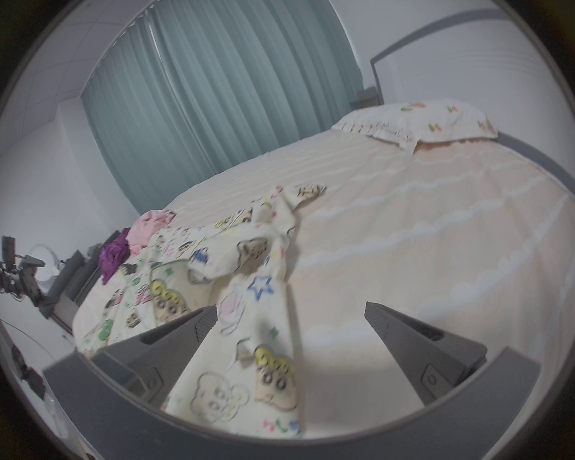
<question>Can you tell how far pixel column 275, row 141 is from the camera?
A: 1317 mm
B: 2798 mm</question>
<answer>A</answer>
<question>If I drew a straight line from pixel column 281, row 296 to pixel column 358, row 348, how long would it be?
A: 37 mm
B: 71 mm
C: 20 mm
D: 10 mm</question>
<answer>B</answer>
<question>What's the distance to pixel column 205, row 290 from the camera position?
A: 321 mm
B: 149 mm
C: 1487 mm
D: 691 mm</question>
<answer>B</answer>
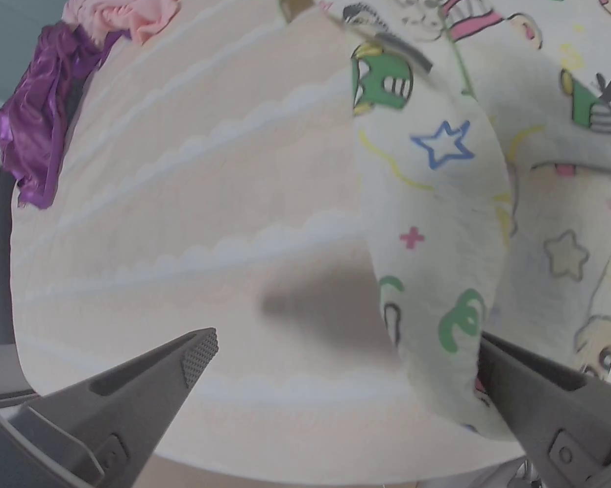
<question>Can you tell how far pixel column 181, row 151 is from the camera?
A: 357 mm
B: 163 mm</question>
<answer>B</answer>
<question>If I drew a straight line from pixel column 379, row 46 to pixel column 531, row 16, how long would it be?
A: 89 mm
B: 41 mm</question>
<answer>A</answer>
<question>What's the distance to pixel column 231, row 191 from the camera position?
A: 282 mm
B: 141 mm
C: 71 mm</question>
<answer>B</answer>
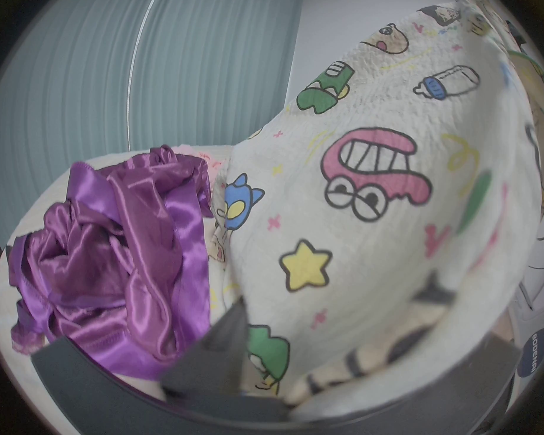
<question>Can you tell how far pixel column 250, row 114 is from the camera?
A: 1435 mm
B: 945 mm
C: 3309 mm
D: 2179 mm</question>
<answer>A</answer>
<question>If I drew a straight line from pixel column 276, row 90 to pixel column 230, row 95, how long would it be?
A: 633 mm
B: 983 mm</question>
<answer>A</answer>
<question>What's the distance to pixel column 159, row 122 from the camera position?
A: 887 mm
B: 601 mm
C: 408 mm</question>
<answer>A</answer>
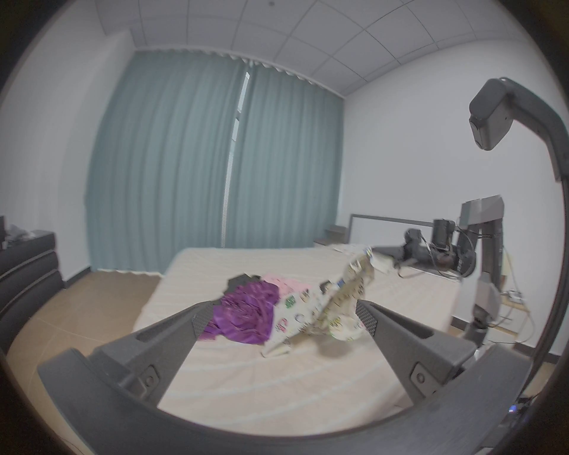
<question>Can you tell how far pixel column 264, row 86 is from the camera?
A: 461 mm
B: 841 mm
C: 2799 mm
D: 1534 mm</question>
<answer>D</answer>
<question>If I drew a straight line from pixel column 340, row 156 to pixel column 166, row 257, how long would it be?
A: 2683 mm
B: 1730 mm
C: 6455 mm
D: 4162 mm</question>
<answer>A</answer>
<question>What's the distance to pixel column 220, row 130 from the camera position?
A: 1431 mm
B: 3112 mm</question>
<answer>A</answer>
